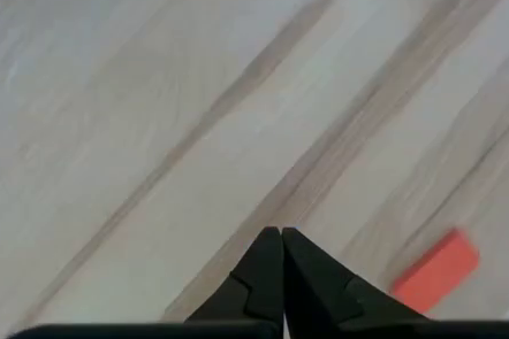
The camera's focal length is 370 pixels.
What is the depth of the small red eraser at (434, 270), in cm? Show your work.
Real size ≈ 2.2 cm
Edge pixels: (422, 257), (452, 289)
Size in pixels = √((452 - 422)² + (289 - 257)²) = 44 px
Distance = focal length · real size / size in pixels = 370 · 2.2 / 44 = 18.5 cm
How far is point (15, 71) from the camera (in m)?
0.159
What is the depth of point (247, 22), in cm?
17.2
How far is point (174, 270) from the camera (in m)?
0.170
